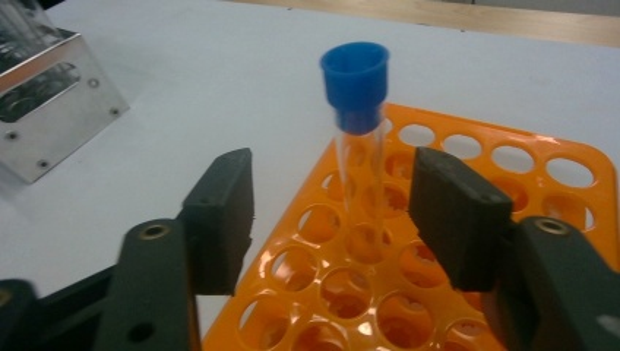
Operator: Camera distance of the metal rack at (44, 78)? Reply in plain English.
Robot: Relative to the camera, the metal rack at (44, 78) sits at a depth of 24.3 cm.
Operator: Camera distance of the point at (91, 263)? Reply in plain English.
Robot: Relative to the camera, the point at (91, 263) sits at a depth of 19.6 cm.
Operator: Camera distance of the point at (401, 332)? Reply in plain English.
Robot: Relative to the camera, the point at (401, 332) sits at a depth of 11.2 cm.
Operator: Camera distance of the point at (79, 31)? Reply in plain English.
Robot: Relative to the camera, the point at (79, 31) sits at a depth of 42.7 cm.
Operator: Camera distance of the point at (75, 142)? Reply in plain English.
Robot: Relative to the camera, the point at (75, 142) sits at a depth of 26.6 cm.
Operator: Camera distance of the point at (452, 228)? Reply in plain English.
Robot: Relative to the camera, the point at (452, 228) sits at a depth of 7.9 cm.
